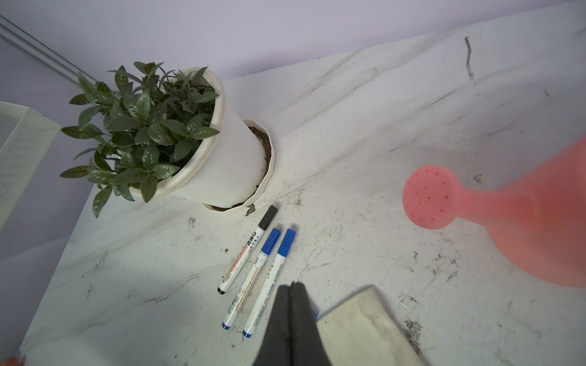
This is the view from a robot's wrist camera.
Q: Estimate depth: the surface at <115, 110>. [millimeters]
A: About 187 millimeters.
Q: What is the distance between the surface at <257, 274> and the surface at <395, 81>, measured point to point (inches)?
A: Straight line: 13.1 inches.
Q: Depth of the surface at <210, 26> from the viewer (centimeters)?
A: It's roughly 37.5 centimeters from the lens.
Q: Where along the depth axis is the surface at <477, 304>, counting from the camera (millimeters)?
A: Depth: 196 millimeters.
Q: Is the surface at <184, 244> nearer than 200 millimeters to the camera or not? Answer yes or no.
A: no
